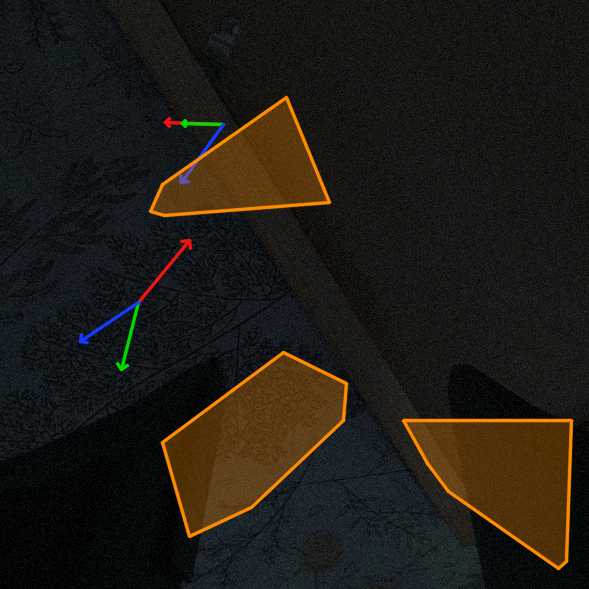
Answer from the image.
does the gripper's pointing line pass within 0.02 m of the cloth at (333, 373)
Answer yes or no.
No

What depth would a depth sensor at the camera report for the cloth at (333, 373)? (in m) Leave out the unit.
0.21

